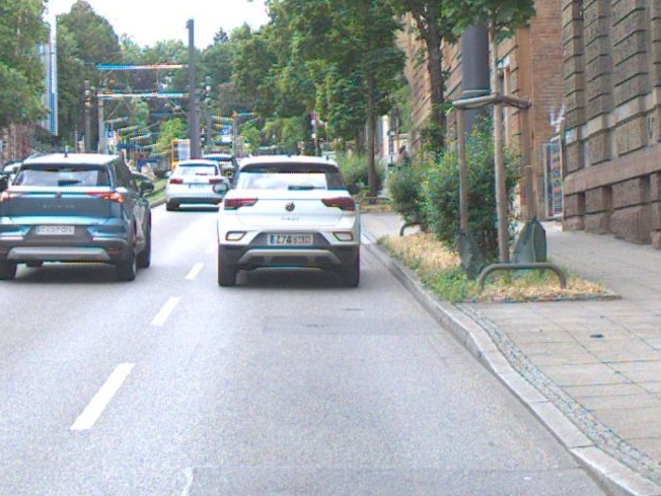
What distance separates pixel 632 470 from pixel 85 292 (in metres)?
11.9

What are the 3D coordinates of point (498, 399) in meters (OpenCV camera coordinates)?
(1.09, 0.94, 10.72)

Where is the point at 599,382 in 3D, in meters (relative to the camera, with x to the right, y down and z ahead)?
(1.79, 0.85, 10.97)

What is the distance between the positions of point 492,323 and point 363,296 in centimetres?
468

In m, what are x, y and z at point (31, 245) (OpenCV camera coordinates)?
(-3.59, -0.02, 19.70)

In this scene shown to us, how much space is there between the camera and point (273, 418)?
990 centimetres

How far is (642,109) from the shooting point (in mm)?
24248

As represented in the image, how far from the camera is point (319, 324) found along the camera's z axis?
617 inches

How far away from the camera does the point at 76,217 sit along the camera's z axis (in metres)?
19.7

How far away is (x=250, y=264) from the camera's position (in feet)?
63.4

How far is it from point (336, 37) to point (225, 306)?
26.6 metres

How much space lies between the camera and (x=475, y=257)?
1789 cm

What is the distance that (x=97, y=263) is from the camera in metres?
20.1

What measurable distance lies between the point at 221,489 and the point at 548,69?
28.1 metres

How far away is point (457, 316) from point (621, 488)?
6.98 m

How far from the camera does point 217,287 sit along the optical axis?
1992cm

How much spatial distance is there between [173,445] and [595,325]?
19.0ft

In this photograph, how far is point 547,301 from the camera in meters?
15.9
